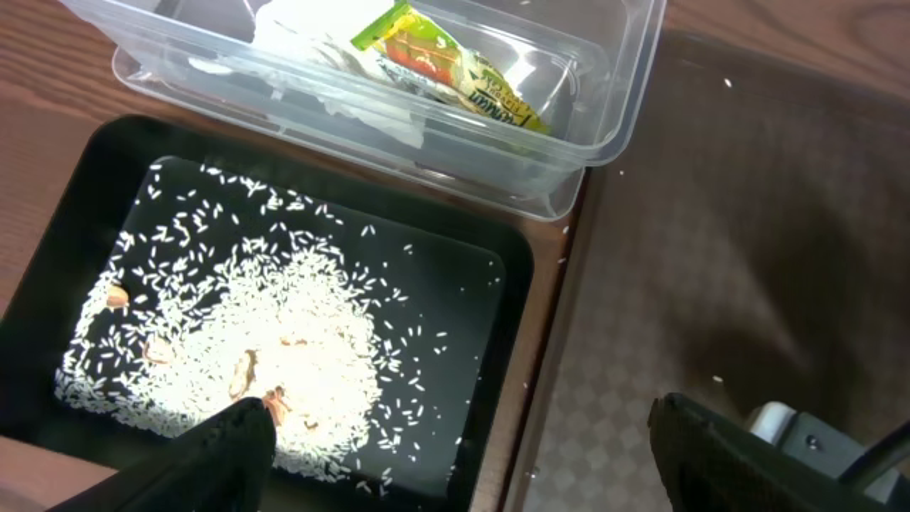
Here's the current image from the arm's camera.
- How far apart sideways are the gripper tips and the black tray at pixel (469, 255), and in what direction in mm? Roughly is fine.
- 8 mm to the right
- Determine the axial distance between the fingertips and the black tray at pixel (469, 255). Measure in mm. Roughly is fine.
- About 207 mm
